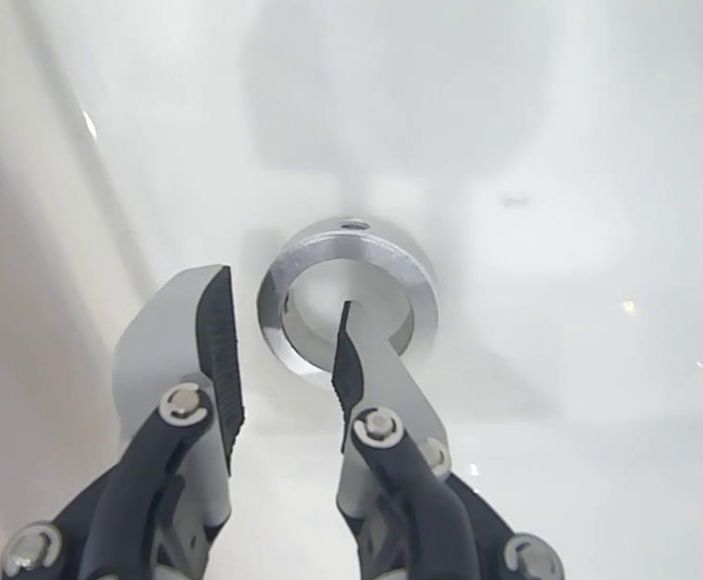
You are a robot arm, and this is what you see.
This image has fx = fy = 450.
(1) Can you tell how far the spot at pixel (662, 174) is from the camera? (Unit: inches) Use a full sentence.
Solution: The range from the camera to the spot at pixel (662, 174) is 4.6 in.
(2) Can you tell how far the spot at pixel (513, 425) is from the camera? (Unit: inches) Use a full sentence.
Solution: The range from the camera to the spot at pixel (513, 425) is 6.0 in.
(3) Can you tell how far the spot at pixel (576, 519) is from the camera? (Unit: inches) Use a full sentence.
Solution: The range from the camera to the spot at pixel (576, 519) is 6.5 in.
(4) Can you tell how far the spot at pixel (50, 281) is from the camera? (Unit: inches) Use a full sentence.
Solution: The range from the camera to the spot at pixel (50, 281) is 5.6 in.
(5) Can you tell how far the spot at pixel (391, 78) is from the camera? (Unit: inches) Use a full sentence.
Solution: The range from the camera to the spot at pixel (391, 78) is 4.5 in.
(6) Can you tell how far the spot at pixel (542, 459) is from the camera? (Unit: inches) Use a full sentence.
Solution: The range from the camera to the spot at pixel (542, 459) is 6.1 in.
